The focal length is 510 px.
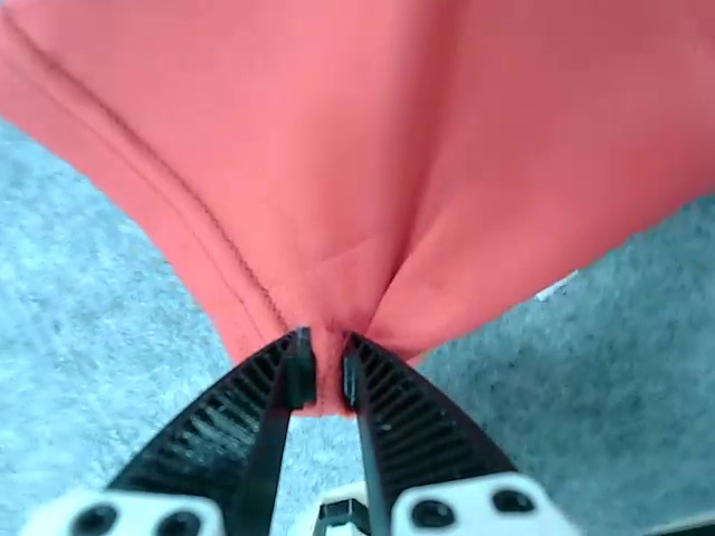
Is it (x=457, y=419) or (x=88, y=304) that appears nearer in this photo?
(x=457, y=419)

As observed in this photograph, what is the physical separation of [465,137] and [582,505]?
127mm

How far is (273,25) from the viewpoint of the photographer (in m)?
0.123

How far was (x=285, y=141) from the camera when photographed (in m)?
0.132

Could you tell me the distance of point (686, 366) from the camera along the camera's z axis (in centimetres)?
15.2

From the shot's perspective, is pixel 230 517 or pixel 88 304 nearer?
pixel 230 517

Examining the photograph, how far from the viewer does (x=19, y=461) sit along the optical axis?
0.185m

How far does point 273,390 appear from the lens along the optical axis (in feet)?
0.342

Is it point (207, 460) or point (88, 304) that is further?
point (88, 304)

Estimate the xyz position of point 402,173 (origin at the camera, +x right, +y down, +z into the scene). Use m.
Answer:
(0.015, -0.022, 0.131)

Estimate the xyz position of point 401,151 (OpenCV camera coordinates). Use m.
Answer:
(0.014, -0.028, 0.128)

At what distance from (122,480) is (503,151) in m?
0.108

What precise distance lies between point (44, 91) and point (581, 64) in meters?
0.132

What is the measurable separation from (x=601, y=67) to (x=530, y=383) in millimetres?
92

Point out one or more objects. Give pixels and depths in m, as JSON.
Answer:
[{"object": "red shirt", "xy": [370, 144], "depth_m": 0.128}]

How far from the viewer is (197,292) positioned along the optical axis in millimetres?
149

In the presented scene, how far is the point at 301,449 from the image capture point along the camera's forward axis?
0.575 feet

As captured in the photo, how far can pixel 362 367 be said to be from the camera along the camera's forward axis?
0.369 feet
